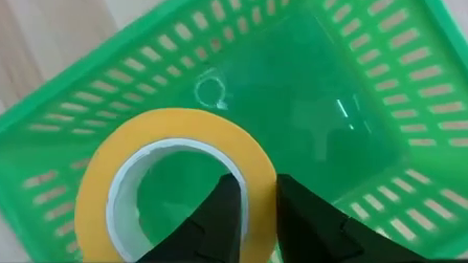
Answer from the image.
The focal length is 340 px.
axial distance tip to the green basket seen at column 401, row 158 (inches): 2
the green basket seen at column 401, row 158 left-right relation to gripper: right
